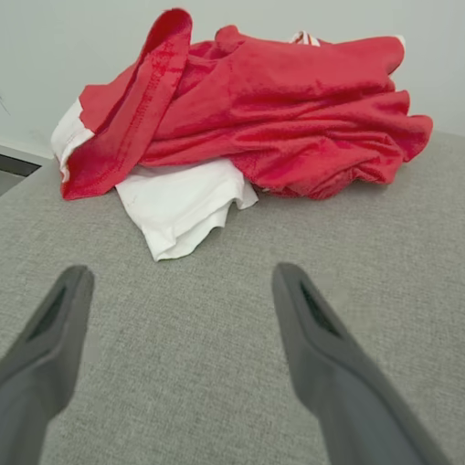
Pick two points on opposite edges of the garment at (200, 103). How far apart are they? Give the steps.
True span ≈ 22.4 cm
Endpoints: (77, 104), (408, 103)
Span in the image = √((408 − 77)² + (104 − 103)²) = 331 px
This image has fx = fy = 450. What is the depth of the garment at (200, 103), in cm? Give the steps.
Depth = focal length × true span / span in the image = 450 × 22.4 / 331 = 30.5 cm
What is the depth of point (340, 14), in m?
0.595
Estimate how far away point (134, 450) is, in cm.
16.8
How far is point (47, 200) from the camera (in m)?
0.296
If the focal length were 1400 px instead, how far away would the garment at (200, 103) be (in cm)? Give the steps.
Depth = focal length × true span / span in the image = 1400 × 22.4 / 331 = 94.7 cm
